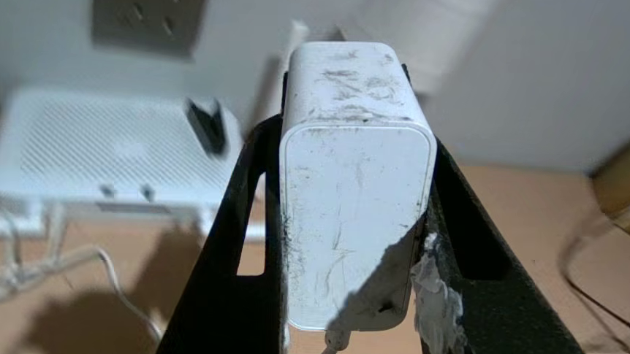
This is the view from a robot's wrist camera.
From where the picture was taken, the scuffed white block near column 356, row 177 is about 0.09 m away.
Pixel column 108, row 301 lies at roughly 0.38 m from the camera.
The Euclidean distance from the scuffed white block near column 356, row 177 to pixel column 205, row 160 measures 0.37 m.
